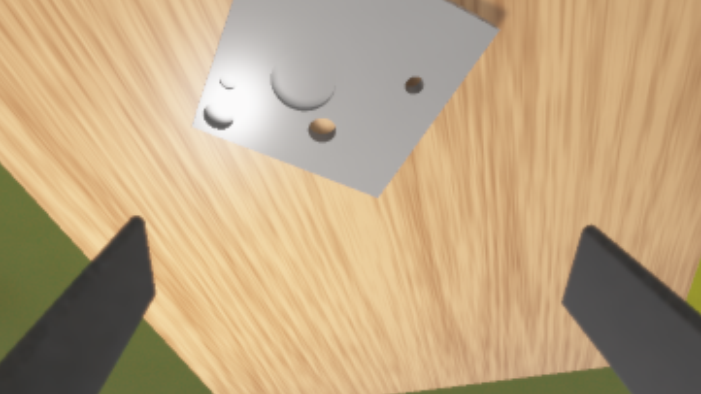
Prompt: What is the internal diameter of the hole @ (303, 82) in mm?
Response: 53

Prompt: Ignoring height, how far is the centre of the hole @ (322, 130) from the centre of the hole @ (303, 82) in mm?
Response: 48

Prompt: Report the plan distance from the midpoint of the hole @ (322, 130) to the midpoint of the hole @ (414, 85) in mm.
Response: 87

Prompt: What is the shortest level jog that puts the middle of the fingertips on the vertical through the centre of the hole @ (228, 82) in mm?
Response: 113

